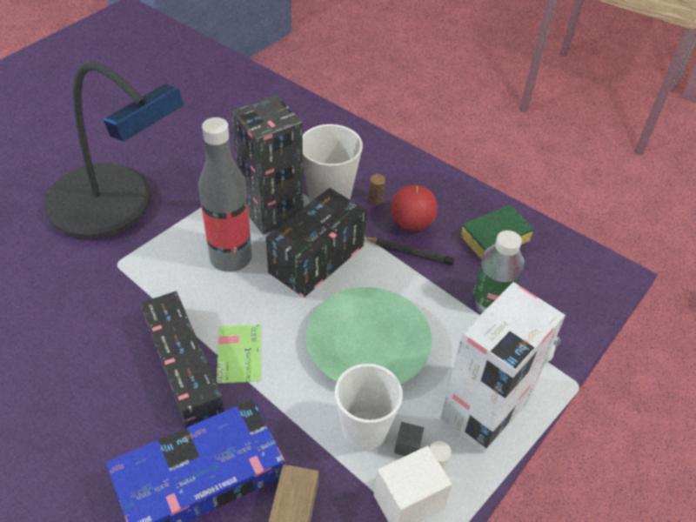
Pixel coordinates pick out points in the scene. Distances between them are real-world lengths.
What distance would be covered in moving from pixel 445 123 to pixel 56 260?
62.16 inches

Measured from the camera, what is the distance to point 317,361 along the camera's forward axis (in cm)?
93.1

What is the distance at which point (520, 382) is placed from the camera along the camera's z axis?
0.805 metres

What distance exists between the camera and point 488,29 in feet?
9.037

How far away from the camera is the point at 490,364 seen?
77.0 centimetres

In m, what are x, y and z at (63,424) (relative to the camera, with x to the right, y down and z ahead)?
(-0.332, 0.190, 0.882)

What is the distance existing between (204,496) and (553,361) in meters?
0.463

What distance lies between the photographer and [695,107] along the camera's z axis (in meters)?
2.488

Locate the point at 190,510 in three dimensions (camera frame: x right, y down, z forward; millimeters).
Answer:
(-166, 262, 794)

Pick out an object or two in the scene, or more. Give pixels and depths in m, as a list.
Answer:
- box (197, 467): 0.812 m

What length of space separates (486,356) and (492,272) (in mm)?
204

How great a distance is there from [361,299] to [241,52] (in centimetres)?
173.6

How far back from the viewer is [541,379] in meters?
0.946

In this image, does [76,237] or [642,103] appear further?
[642,103]

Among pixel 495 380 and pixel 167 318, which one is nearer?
pixel 495 380

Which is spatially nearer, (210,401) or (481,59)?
(210,401)

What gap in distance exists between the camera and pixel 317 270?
3.293 ft

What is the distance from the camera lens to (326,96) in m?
2.456
